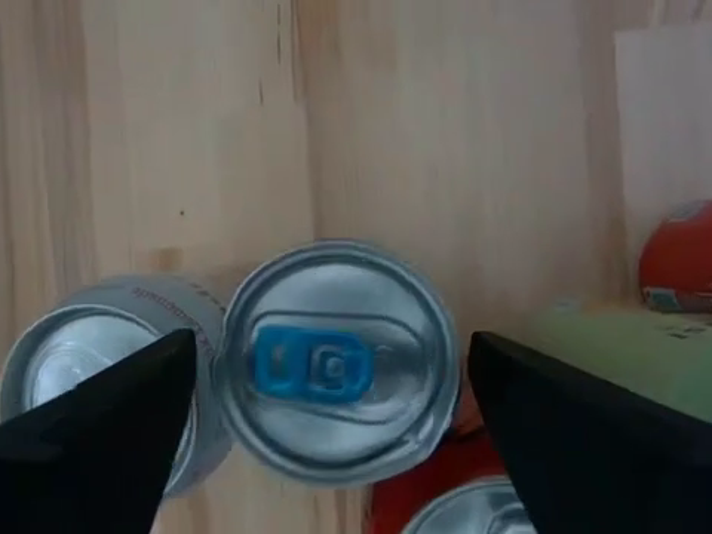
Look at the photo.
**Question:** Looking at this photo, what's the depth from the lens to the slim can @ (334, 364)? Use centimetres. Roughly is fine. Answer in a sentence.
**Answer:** That's 10 cm.

